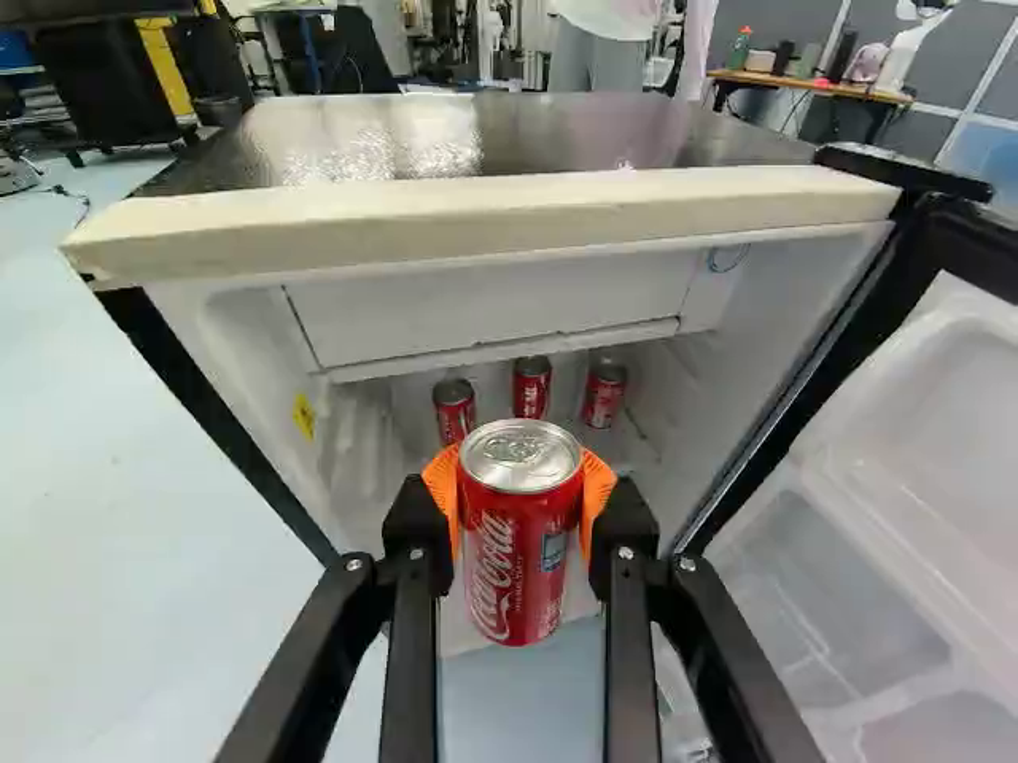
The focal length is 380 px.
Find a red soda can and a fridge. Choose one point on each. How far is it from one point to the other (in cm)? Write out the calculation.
Red soda can: at (454, 393), depth ≈ 51.5 cm
Fridge: at (807, 318), depth ≈ 30.4 cm
Offset across the image ≈ 33.1 cm
Depth offset = 51.5 − 30.4 = 21.1 cm
Distance = √(offset across the image² + depth offset²) = √(33.1² + 21.1²) = 39.3 cm
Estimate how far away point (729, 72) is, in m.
2.235
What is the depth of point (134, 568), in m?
0.776
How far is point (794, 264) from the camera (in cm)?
30.4
